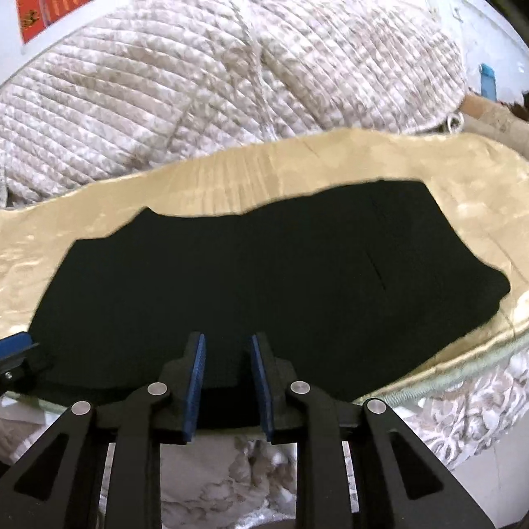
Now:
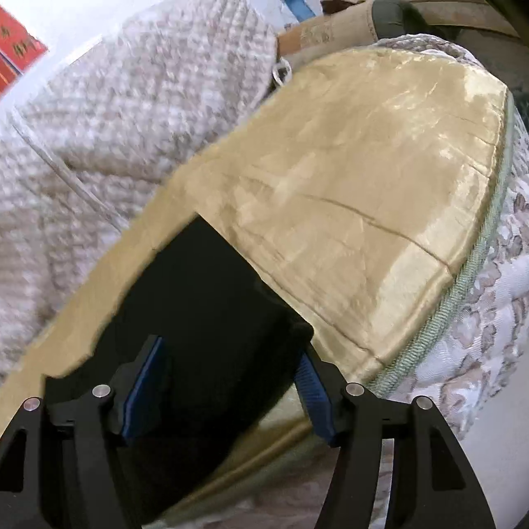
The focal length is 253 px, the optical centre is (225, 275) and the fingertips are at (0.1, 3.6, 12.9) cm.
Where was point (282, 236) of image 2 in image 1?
[469, 238]
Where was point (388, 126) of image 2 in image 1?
out of view
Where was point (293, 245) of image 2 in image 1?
[475, 247]
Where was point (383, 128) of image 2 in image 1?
[528, 227]
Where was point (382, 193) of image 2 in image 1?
[522, 259]
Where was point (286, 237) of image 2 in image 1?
[471, 240]
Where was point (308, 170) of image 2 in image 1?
[480, 212]
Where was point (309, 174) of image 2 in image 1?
[480, 214]
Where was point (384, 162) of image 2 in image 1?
[525, 245]
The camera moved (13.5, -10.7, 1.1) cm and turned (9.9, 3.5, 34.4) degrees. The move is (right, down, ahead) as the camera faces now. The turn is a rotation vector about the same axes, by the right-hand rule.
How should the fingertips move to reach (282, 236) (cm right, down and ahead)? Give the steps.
In image 1: (469, 238)
Lens distortion: too large to triangulate
Depth by eye ≈ 17.7 cm
Right of the camera = (x - centre x) * depth / focal length = (282 - 225) * 17.7 / 253 = 4.0 cm
Down from the camera = (y - centre y) * depth / focal length = (236 - 275) * 17.7 / 253 = -2.7 cm
Offset = (right, down, depth) - fingertips = (4.0, -2.7, 17.7) - (0.1, 3.6, 12.9) = (3.9, -6.3, 4.8) cm
Is that point where the fingertips would close? no
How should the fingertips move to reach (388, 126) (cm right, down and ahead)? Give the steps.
In image 1: out of view, so can't triangulate
Depth by eye ≈ 16.0 cm
Right of the camera ≈ 14.4 cm
Down from the camera ≈ -13.2 cm
Offset = (right, down, depth) - fingertips = (14.4, -13.2, 16.0) - (0.1, 3.6, 12.9) = (14.3, -16.8, 3.1) cm
Is that point where the fingertips would close? no
